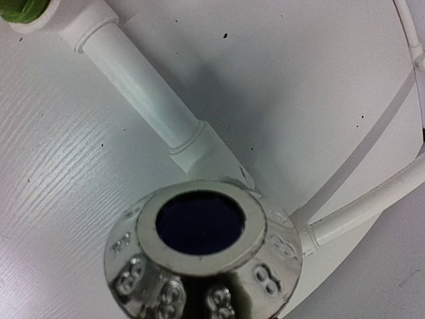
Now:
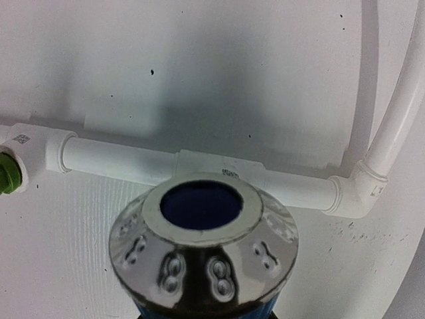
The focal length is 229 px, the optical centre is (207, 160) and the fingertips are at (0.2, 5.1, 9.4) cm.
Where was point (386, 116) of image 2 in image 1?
[348, 207]
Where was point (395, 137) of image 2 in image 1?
[345, 224]
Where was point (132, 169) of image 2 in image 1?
[154, 103]
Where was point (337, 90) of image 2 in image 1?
[324, 162]
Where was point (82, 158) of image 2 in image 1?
[110, 52]
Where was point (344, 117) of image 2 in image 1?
[314, 185]
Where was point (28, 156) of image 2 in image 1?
[64, 4]
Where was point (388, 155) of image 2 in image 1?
[332, 233]
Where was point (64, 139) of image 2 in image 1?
[108, 19]
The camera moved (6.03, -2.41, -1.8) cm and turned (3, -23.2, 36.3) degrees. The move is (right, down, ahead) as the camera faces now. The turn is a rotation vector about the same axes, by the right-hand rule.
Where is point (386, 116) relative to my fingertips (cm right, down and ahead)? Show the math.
Match in image 1: (348, 207)
Lens distortion: large, but it mostly cancels out here
With the camera's turn undone = (348, 207) rotated by (-3, 23.2, -36.3) degrees = (532, 68)
Disparity in x = 532 - 386 = 146 px
Pixels from centre = 532 - 207 = 325 px
Depth = (focal length * move right - pixels from centre * move ahead) / disparity = (229 * 6.03 - 325 * (-1.8)) / 146 = (1380.87 - (-585)) / 146 = 1965.87 / 146 = 13.5 cm
Right of the camera ~ 13.6 cm
Down from the camera ~ -3.3 cm
From the fingertips = (right, down, depth) - fingertips = (13.6, -3.3, 13.5) - (0.2, 5.1, 9.4) = (13.4, -8.4, 4.1) cm
Would the fingertips close on that exact spot? no
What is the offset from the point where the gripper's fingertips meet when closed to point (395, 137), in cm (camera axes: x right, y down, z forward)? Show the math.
Match in image 1: (345, 224)
Lens distortion: large, but it mostly cancels out here
With the camera's turn undone = (345, 224) rotated by (-3, 23.2, -36.3) degrees = (547, 90)
Disparity in x = 547 - 395 = 152 px
Pixels from centre = 547 - 207 = 340 px
Depth = (focal length * move right - pixels from centre * move ahead) / disparity = (229 * 6.03 - 340 * (-1.8)) / 152 = (1380.87 - (-612)) / 152 = 1992.87 / 152 = 13.1 cm
Right of the camera ~ 14.1 cm
Down from the camera ~ -1.7 cm
From the fingertips = (right, down, depth) - fingertips = (14.1, -1.7, 13.1) - (0.2, 5.1, 9.4) = (13.9, -6.8, 3.7) cm
Would the fingertips close on that exact spot? no
